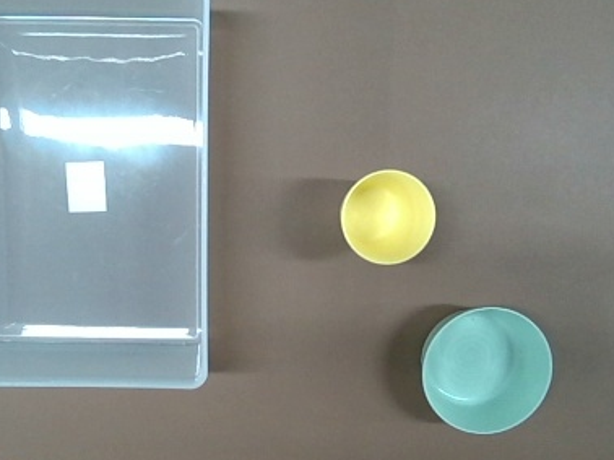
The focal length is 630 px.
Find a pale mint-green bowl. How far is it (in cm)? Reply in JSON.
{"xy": [484, 356], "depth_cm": 61.2}
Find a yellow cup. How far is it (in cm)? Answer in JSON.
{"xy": [387, 215], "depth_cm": 58.7}
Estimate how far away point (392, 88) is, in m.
0.575
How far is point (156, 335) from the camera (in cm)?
60.2
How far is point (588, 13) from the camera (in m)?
0.569
